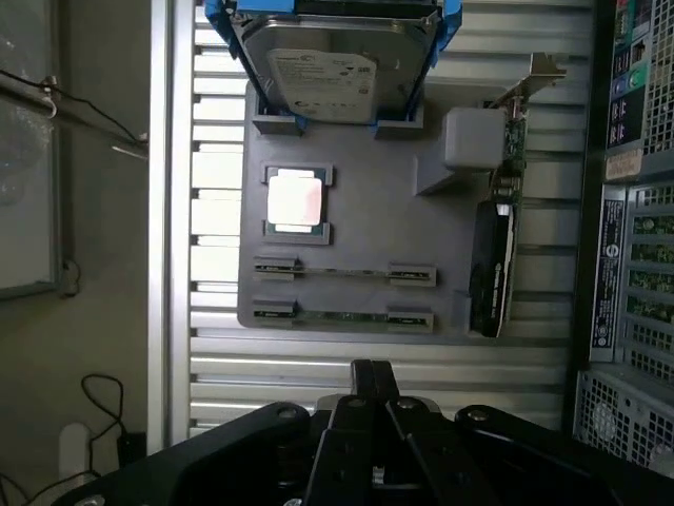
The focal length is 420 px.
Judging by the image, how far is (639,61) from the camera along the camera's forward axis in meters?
0.29

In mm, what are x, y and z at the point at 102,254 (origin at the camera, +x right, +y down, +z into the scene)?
(-688, -10, 1214)

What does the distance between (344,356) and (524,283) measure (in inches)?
6.52

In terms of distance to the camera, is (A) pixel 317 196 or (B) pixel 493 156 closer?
(B) pixel 493 156

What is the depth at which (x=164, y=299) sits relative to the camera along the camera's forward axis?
0.36 metres

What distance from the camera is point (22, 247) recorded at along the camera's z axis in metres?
1.07

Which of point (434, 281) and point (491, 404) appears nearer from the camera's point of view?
point (434, 281)

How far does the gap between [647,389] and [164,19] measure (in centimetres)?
46.3

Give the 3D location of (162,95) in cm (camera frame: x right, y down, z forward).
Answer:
(-14.7, -13.8, 34.8)

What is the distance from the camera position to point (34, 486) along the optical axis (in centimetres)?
127.7

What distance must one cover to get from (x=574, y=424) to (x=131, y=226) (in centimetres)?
119.7

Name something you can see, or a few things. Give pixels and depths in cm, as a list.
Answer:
- square processor [294,197]: 32.9 cm
- ram [343,314]: 34.9 cm
- hard drive [321,73]: 24.4 cm
- taller green expansion card [494,263]: 27.2 cm
- grey holder [363,227]: 34.3 cm

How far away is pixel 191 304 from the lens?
360mm

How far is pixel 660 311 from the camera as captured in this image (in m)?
0.28

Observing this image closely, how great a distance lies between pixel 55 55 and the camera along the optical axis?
1098 mm

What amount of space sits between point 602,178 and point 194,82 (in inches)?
13.51

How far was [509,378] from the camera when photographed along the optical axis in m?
0.35

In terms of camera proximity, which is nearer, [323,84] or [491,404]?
[323,84]
